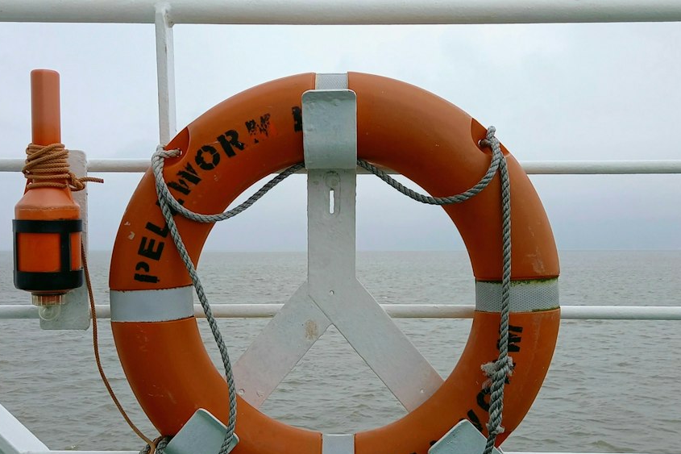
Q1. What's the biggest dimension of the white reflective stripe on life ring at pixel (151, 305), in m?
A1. It comes to about 0.140 m.

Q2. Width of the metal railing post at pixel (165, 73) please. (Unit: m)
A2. Best guess: 0.025 m.

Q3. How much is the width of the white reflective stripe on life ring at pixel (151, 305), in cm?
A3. It's about 5.6 cm across.

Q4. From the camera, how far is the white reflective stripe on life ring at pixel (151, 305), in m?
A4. The camera is 1.620 m from the white reflective stripe on life ring at pixel (151, 305).

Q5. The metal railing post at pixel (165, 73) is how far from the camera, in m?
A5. Roughly 1.630 m.

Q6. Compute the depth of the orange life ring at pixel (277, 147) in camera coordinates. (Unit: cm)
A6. It's about 161.7 cm away.

